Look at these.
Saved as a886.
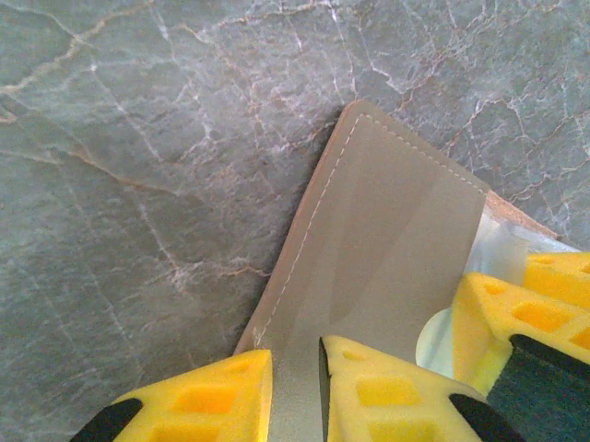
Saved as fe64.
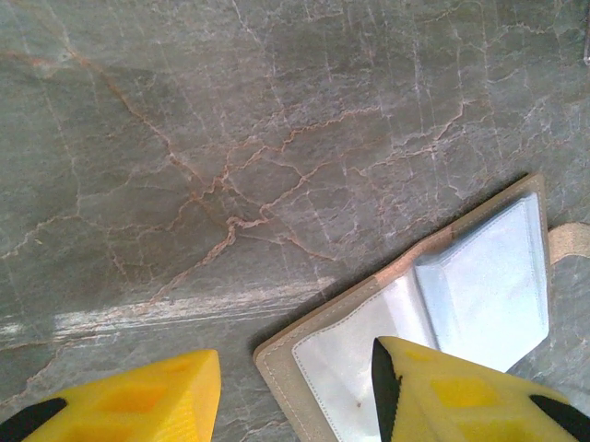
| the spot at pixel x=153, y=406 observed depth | 6 cm |
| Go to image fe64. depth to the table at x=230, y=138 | 12 cm |
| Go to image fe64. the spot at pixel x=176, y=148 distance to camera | 11 cm |
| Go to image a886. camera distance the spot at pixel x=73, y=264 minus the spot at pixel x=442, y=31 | -3 cm |
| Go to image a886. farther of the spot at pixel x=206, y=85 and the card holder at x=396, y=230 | the card holder at x=396, y=230 |
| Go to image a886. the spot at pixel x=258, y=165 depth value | 9 cm |
